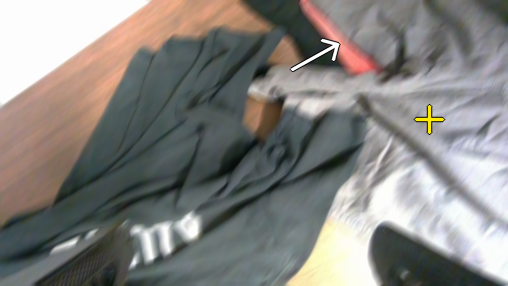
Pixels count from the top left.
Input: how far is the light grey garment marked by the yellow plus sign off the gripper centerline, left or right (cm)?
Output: right: 21.6 cm
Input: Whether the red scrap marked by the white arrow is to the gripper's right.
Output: yes
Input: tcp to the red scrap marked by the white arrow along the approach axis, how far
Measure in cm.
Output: 34.2 cm
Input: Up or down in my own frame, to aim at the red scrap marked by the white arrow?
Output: up
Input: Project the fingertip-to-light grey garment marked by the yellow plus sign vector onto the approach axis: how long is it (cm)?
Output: 22.6 cm
